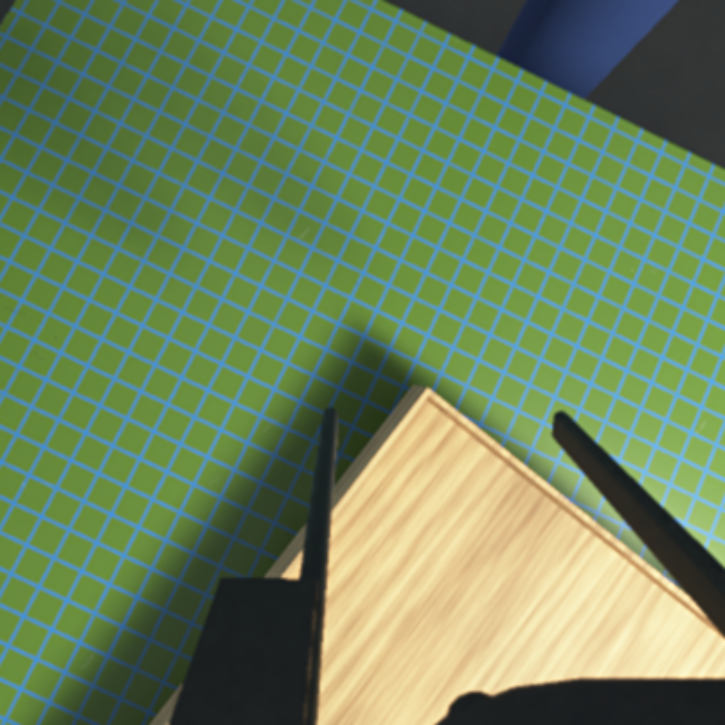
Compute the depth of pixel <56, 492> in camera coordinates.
252 mm

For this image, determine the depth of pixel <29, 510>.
251 mm

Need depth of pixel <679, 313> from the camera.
270 mm

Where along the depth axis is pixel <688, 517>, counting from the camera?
269 mm

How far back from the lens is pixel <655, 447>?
269 mm

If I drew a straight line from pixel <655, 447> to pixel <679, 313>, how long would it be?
63 mm

